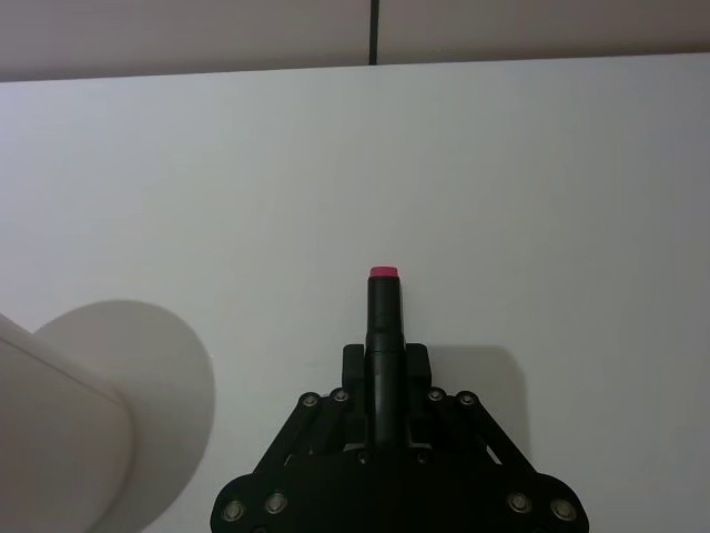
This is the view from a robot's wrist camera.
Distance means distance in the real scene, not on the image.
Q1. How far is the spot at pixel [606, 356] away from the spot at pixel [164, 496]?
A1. around 0.171 m

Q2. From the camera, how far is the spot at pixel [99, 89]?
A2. around 0.228 m

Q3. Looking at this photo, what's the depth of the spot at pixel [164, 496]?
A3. around 0.149 m

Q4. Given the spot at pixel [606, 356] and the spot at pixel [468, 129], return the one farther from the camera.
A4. the spot at pixel [468, 129]

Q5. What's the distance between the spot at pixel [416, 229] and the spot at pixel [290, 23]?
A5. around 0.138 m

